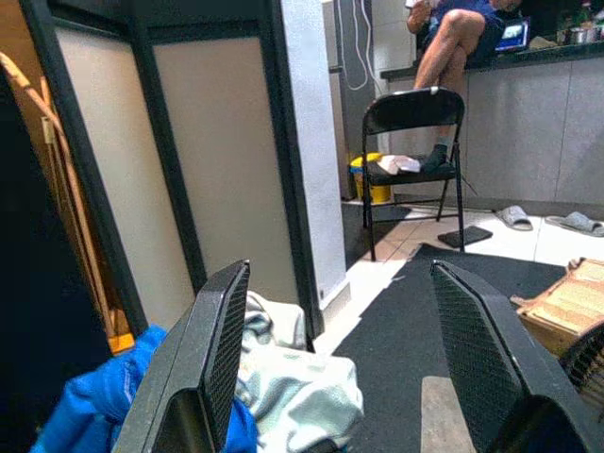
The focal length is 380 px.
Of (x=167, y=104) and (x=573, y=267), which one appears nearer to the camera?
(x=167, y=104)

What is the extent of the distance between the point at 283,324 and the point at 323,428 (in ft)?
0.382

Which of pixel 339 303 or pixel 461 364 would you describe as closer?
pixel 461 364

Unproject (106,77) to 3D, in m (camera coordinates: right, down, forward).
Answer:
(-0.419, -0.319, 0.825)

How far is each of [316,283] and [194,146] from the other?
2.064 feet

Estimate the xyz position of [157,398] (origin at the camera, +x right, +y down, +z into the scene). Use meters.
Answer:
(-0.025, 0.030, 0.066)

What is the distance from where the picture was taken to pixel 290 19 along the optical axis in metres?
1.076

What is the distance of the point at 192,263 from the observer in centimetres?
104.3

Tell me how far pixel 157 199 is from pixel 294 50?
57.9cm

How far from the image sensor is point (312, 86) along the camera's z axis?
3.946 ft

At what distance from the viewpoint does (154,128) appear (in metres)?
0.922

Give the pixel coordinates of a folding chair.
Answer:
[415,124]

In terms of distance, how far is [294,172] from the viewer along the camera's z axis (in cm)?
117.2

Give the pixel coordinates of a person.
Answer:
[462,39]

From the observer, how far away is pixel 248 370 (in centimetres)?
37.8

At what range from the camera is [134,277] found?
902 millimetres

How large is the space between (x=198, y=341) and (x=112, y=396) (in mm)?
319

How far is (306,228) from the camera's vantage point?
1246mm

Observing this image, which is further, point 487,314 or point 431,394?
point 431,394
